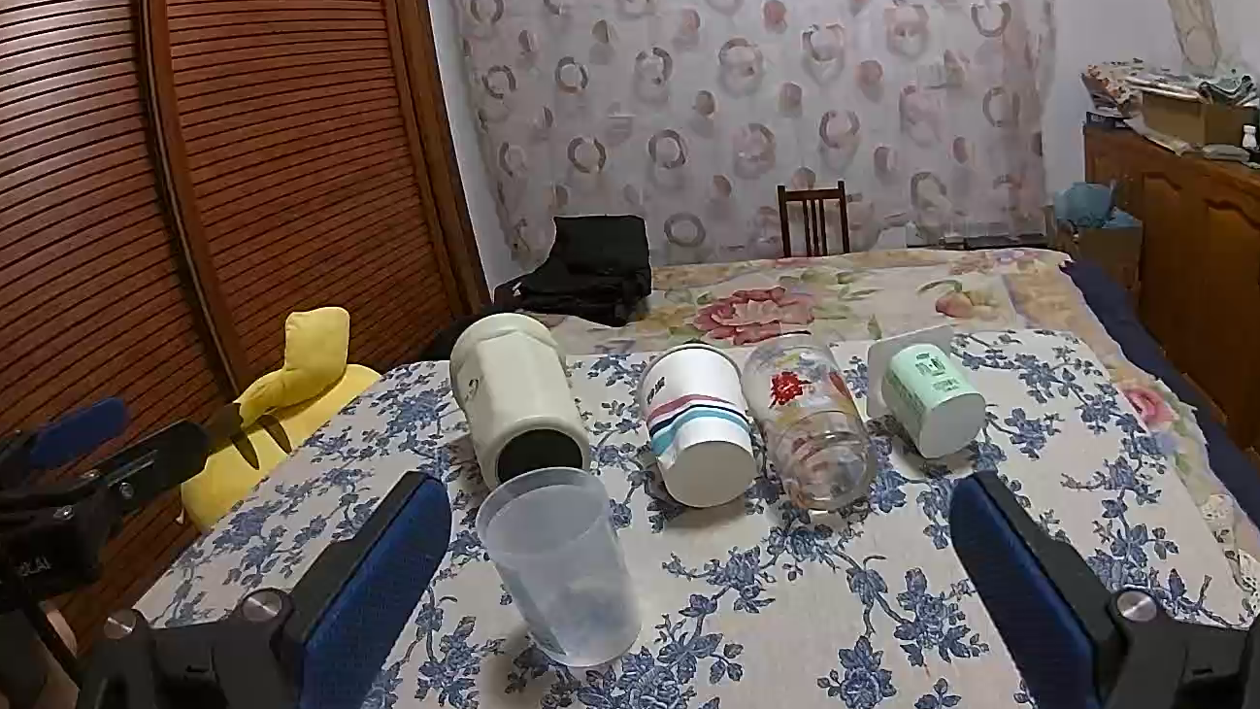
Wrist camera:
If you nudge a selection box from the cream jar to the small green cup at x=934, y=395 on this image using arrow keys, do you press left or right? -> right
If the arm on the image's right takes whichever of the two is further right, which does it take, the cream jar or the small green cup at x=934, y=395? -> the small green cup
